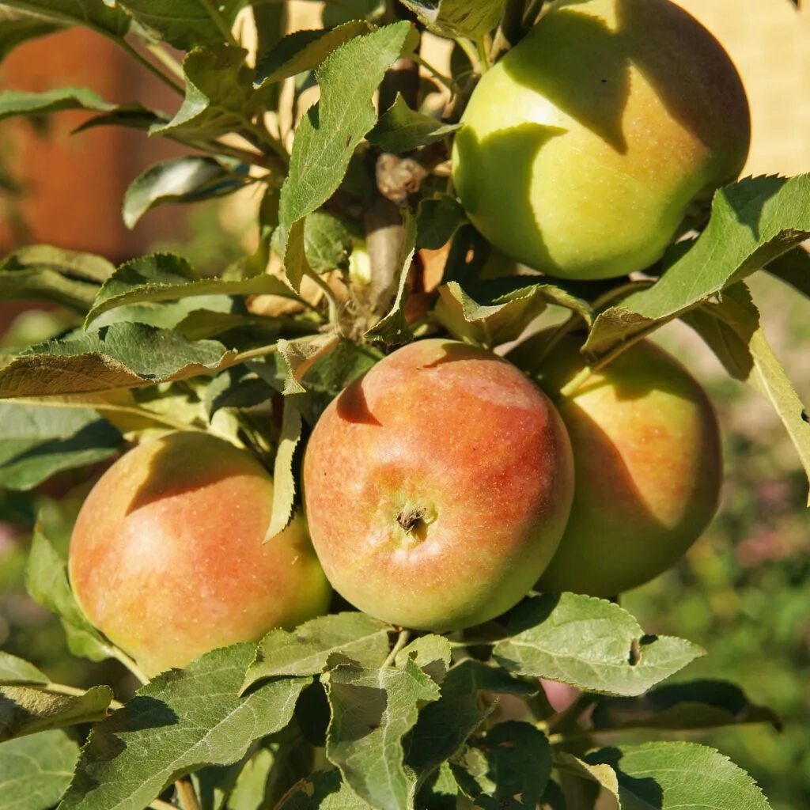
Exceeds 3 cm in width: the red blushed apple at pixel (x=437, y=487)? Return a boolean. True
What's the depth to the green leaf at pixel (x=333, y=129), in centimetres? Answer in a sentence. From the lens, the green leaf at pixel (x=333, y=129) is about 40 cm away.
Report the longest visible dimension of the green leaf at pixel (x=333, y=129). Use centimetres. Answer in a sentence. At its longest, the green leaf at pixel (x=333, y=129) measures roughly 7 cm.
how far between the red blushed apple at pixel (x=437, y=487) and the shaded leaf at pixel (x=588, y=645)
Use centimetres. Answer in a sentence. The distance of the red blushed apple at pixel (x=437, y=487) from the shaded leaf at pixel (x=588, y=645) is about 6 cm.
